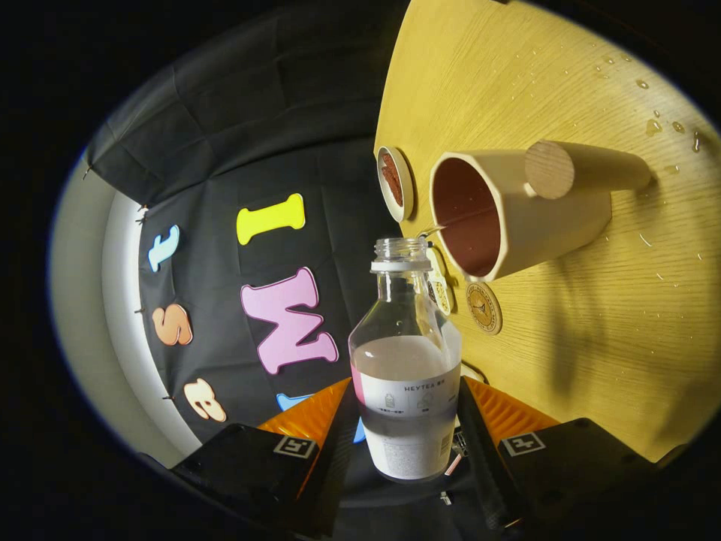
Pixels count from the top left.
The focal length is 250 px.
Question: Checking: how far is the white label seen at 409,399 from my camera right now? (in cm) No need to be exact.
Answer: Estimated at 10 centimetres.

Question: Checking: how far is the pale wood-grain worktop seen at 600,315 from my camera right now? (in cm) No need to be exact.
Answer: The pale wood-grain worktop seen at 600,315 sits about 11 centimetres away.

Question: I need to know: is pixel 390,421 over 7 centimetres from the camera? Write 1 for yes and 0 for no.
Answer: 1

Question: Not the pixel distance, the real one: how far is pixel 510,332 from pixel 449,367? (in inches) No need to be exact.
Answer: Looks like 8 inches.

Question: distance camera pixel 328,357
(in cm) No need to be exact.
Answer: Somewhere near 73 centimetres.

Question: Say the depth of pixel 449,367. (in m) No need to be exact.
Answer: 0.10 metres or so.

